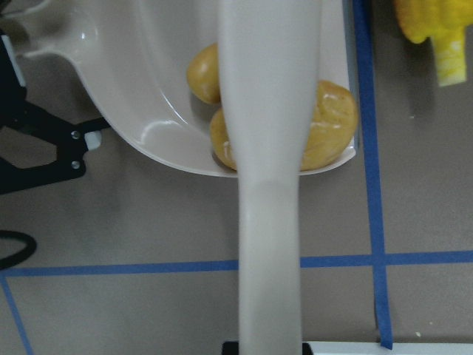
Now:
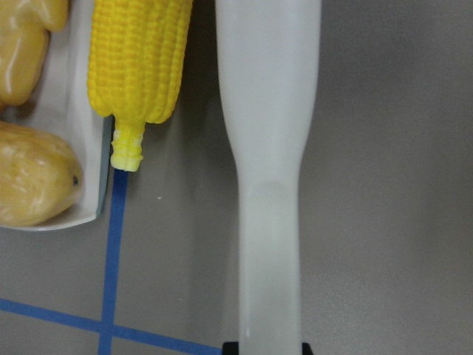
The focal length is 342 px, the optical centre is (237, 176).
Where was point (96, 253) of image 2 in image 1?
[356, 190]
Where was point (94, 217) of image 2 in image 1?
[355, 153]
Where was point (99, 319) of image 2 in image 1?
[369, 252]
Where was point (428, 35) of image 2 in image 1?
out of view
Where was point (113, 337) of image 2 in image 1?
[387, 266]
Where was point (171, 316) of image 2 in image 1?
[446, 230]
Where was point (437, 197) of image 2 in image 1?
out of view
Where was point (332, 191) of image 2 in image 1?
out of view
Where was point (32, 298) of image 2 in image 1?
[300, 250]
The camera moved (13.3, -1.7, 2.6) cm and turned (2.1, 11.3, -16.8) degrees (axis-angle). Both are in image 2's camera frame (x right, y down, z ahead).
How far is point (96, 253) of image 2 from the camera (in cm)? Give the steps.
Match in image 1: (356, 190)
Lens distortion: small
Corrected for the turn = (356, 190) rotated by (-2.1, -11.3, 16.8) degrees = (275, 224)
Shift in x = 275 - 96 = 179 px
Pixels from centre = 275 - 237 = 38 px
Depth = (focal length * move right - pixels from centre * move ahead) / shift = (342 * 13.3 - 38 * 2.6) / 179 = (4548.6 - 98.8) / 179 = 4449.8 / 179 = 24.9 cm
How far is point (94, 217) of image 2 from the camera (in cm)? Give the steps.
Match in image 1: (355, 153)
Lens distortion: small
Corrected for the turn = (355, 153) rotated by (-2.1, -11.3, 16.8) degrees = (284, 190)
Shift in x = 284 - 94 = 190 px
Pixels from centre = 284 - 237 = 47 px
Depth = (focal length * move right - pixels from centre * move ahead) / shift = (342 * 13.3 - 47 * 2.6) / 190 = (4548.6 - 122.2) / 190 = 4426.4 / 190 = 23.3 cm
